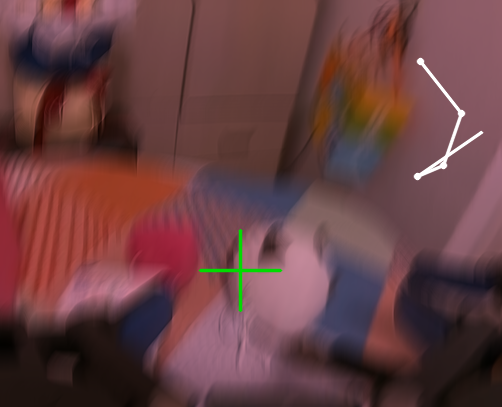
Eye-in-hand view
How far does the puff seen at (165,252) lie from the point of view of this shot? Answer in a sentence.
That's 0.286 m.

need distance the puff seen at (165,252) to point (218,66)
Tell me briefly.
~0.803 m

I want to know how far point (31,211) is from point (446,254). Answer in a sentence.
I'd say 0.693 m.

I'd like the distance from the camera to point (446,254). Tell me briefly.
0.685 m or so.

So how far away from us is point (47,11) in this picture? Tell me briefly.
Roughly 0.500 m from the viewpoint.

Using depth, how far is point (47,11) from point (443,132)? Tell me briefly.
Roughly 0.722 m.

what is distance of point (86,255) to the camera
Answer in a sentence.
I'd estimate 0.328 m.

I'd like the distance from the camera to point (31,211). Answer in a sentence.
Point (31,211) sits about 0.355 m away.

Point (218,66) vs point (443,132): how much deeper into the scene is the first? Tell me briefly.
0.325 m farther.

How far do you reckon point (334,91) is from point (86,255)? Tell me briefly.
Around 0.645 m, point to point.

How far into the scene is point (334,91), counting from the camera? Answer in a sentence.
The depth is 0.804 m.

